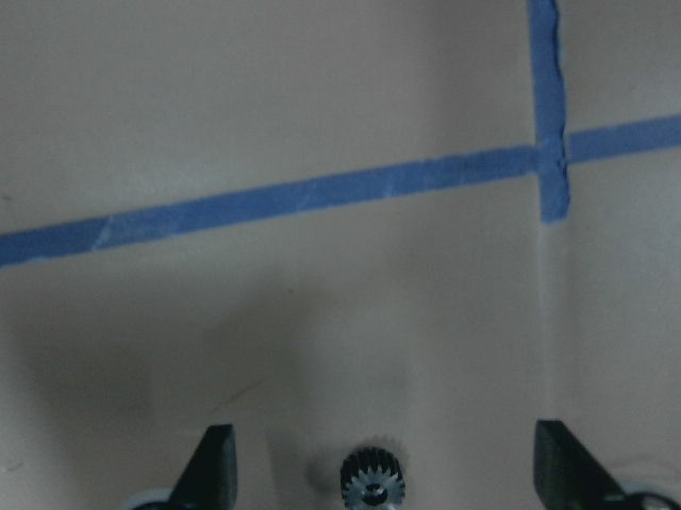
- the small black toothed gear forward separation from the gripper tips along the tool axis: 1.0 cm.
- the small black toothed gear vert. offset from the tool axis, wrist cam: 2.3 cm down.
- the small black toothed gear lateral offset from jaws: 0.2 cm left.
